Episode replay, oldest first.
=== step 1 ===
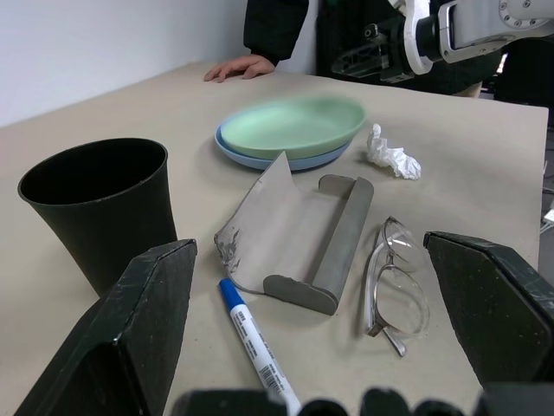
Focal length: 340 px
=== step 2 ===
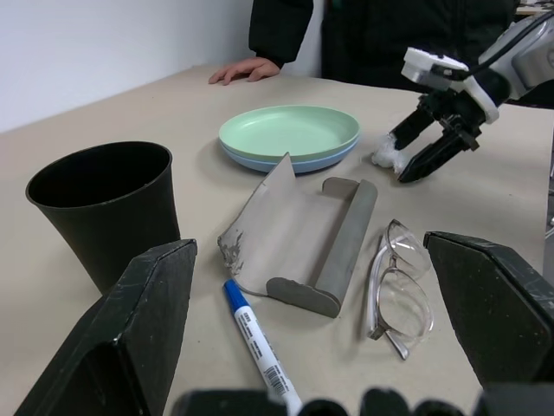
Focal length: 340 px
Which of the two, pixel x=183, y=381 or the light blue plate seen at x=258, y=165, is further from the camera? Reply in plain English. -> The light blue plate seen at x=258, y=165 is farther.
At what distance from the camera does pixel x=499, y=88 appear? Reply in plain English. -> It's 333 millimeters away.
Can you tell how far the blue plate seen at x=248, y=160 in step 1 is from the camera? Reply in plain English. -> Approximately 404 millimeters.
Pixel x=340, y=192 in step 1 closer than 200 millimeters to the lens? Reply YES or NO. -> NO.
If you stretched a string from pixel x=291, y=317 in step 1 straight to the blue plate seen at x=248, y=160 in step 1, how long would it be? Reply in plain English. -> Just about 211 millimeters.
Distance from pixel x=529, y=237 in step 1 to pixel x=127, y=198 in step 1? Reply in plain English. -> Looks like 332 millimeters.
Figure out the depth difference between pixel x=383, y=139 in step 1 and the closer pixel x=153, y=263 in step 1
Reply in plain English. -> Around 333 millimeters, I think.
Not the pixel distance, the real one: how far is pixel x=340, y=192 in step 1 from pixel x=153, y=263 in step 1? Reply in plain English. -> It's about 303 millimeters.
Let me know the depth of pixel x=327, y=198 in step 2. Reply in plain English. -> Depth: 368 millimeters.
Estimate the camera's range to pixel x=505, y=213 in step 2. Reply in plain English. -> 336 millimeters.
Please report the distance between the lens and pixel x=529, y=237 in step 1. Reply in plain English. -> Somewhere near 305 millimeters.
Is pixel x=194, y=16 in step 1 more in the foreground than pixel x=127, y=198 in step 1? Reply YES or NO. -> NO.
